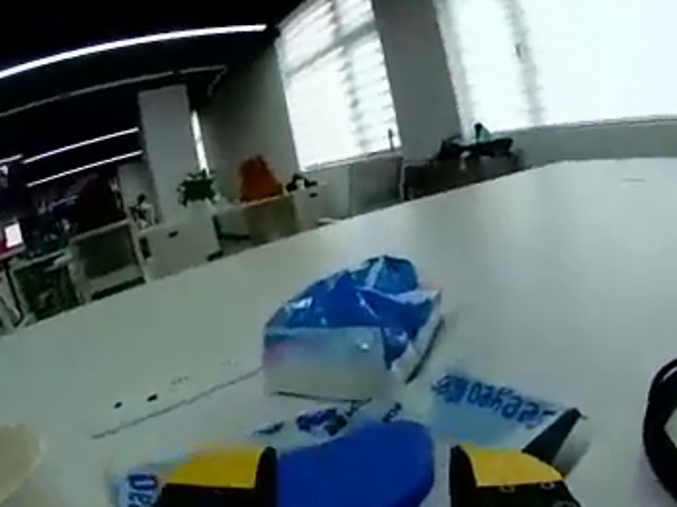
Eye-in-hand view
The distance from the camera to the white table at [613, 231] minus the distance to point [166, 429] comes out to 220 mm.
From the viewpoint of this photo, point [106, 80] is 4277 mm away.
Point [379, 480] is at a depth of 157 mm.
